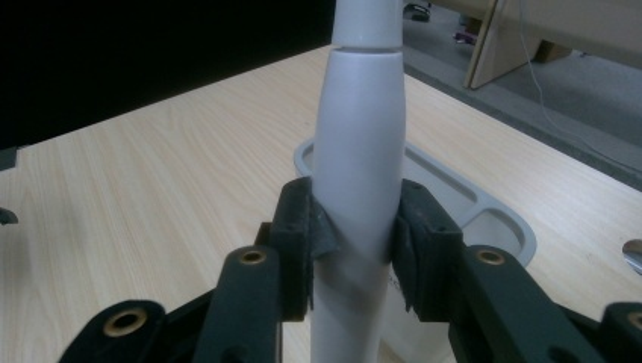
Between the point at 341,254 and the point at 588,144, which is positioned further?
the point at 588,144

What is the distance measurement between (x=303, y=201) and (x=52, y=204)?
384 millimetres

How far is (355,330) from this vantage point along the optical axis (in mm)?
104

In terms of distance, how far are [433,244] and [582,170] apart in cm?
39.3

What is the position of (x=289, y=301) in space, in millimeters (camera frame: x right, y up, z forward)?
(-7, -28, 75)

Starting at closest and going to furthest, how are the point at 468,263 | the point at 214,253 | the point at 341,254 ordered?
the point at 468,263 → the point at 341,254 → the point at 214,253

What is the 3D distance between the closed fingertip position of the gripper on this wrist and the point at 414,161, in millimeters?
131

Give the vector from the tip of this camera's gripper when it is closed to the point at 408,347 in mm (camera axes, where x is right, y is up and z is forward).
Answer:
(49, -103, 103)

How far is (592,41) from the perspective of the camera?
111.0 cm

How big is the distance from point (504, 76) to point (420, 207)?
180.6 cm

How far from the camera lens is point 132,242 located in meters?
0.312

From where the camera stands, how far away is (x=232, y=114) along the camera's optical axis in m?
0.450

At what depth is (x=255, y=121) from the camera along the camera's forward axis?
1.430 ft

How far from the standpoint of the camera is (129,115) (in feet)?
1.500

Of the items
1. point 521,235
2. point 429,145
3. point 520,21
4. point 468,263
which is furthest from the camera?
point 520,21

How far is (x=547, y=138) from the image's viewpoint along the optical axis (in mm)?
1274

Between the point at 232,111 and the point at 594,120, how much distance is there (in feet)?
5.047

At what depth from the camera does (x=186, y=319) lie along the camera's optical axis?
0.065 metres

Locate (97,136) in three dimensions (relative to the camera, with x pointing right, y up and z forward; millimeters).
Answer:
(-289, 58, 424)

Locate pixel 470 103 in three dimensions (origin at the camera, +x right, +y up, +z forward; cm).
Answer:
(65.5, 34.0, 143.6)

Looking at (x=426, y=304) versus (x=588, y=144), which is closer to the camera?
(x=426, y=304)

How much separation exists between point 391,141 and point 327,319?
0.061m

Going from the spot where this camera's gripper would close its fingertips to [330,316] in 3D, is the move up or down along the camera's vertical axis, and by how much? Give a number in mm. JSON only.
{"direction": "down", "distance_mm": 36}

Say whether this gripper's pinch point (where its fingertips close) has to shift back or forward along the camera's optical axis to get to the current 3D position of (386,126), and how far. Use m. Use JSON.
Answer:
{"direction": "back", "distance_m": 0.033}

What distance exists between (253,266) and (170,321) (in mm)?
18

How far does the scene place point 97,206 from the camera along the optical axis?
0.343 meters

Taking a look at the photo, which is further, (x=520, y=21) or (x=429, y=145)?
(x=520, y=21)
